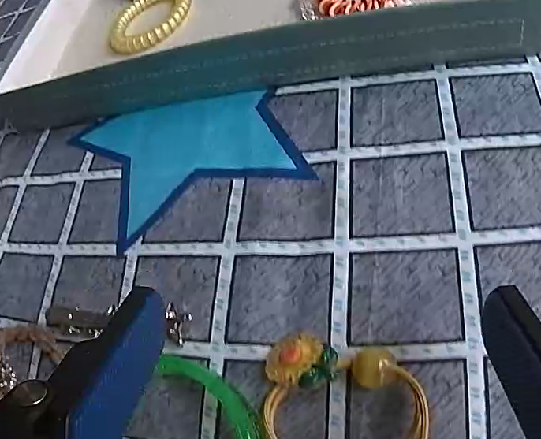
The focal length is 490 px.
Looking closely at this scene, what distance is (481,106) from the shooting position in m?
0.178

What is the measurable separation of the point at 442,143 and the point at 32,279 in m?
0.189

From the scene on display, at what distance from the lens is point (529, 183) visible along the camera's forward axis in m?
0.157

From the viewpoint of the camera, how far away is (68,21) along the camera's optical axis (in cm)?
30.3

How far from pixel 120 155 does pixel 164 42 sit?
0.076 m

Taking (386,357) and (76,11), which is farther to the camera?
(76,11)

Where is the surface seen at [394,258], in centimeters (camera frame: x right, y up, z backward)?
(4.2, -1.4, -16.2)

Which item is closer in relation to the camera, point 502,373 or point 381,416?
point 502,373

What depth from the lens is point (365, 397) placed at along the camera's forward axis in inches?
5.60

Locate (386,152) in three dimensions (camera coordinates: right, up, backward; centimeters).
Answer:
(4.5, 2.6, -18.3)

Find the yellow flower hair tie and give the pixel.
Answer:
(345, 425)

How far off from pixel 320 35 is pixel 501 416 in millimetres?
156

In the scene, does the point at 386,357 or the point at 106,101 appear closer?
the point at 386,357

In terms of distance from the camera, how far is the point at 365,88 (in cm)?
20.2

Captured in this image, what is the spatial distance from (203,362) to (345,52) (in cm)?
13.6

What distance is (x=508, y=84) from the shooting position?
18.0 cm

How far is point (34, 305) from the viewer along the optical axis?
0.655ft

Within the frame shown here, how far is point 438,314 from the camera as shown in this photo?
0.481 feet
